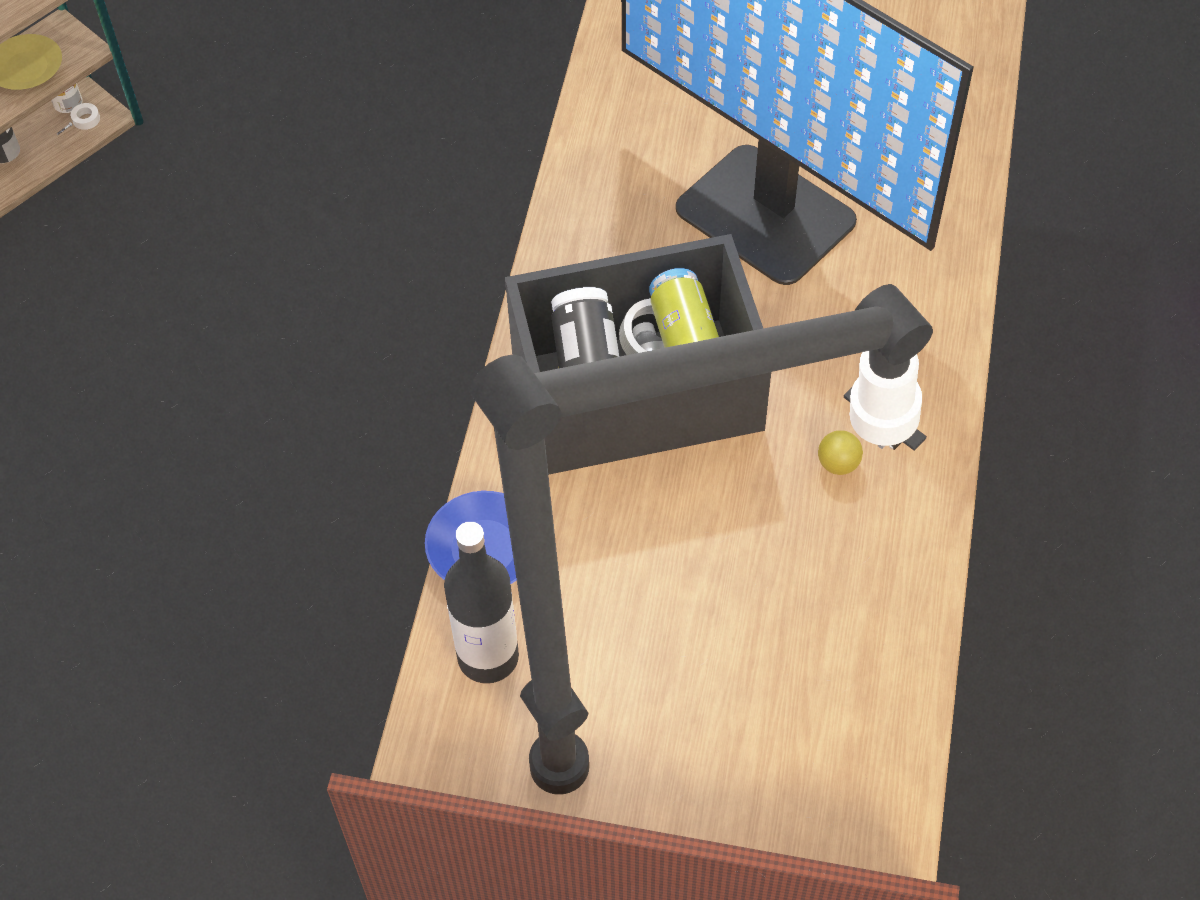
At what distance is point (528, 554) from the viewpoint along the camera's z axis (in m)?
1.72

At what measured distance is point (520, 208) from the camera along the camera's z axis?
12.407 feet

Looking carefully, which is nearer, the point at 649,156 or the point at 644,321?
the point at 644,321

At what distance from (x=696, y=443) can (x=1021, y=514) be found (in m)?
1.14

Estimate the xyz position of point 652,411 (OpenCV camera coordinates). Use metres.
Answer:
(0.066, -0.049, 2.353)

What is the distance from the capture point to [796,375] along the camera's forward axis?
8.203 ft

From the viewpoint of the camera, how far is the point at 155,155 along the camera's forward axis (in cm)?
387.3

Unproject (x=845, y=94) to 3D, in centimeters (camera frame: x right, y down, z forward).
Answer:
(30.8, -44.6, 233.1)

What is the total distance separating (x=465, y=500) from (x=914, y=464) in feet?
1.92

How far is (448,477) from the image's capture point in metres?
3.44

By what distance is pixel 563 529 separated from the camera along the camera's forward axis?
2.38 metres

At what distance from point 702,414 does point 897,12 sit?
850mm

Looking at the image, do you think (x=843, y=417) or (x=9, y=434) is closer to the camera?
(x=843, y=417)

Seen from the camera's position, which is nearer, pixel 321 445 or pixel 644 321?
pixel 644 321

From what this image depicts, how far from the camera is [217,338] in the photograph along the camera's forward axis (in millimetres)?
3619

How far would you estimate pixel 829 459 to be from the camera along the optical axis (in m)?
2.38

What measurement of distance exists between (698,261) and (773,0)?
1.131 feet
